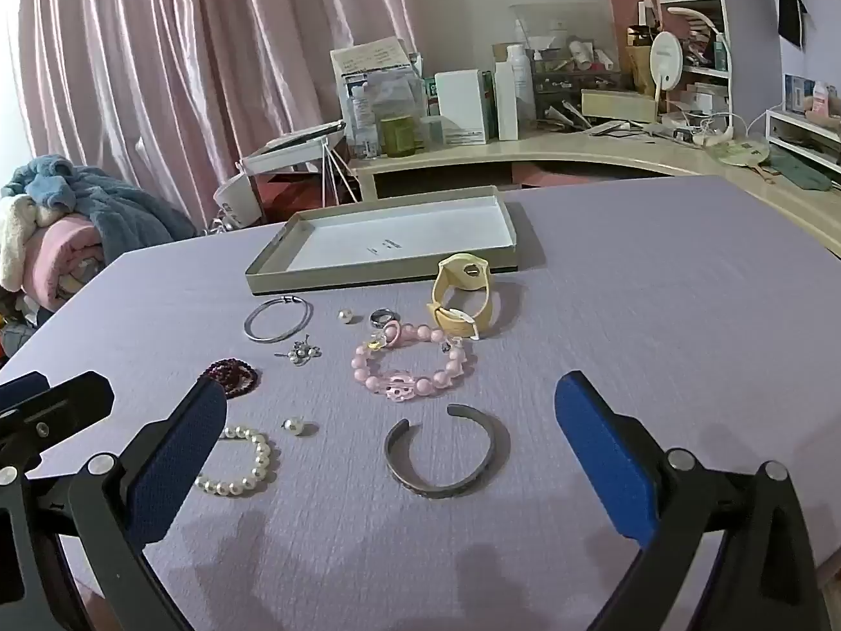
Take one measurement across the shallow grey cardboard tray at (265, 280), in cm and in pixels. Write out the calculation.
Actual size ≈ 31.4 cm
Edges: (259, 254), (513, 226)
Size in the image = sqrt((513 - 259)^2 + (254 - 226)^2) = 256 px
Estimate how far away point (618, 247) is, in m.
0.38
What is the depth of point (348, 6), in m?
1.05
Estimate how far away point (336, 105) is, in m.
1.17
